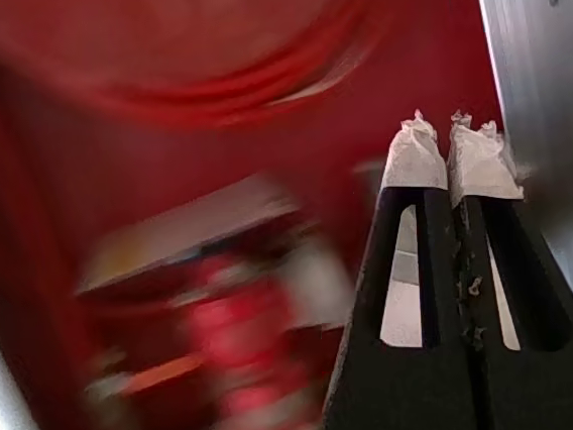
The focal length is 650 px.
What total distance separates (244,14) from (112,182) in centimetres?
24.8

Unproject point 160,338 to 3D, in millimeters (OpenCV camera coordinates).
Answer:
(-132, 131, 739)

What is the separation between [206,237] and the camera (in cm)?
62.7

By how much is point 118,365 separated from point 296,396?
0.185m

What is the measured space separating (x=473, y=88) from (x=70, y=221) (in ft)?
1.532

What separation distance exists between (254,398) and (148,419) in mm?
118

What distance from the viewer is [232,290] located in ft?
2.210

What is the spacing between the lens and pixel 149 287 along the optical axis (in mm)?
755

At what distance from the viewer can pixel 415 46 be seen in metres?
0.719

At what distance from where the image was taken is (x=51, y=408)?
670 mm

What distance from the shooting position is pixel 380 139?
754 mm

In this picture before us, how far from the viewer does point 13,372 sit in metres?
0.625

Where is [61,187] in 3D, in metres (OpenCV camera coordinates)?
(-0.228, -0.031, 0.711)

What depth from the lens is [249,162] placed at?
74.0 cm
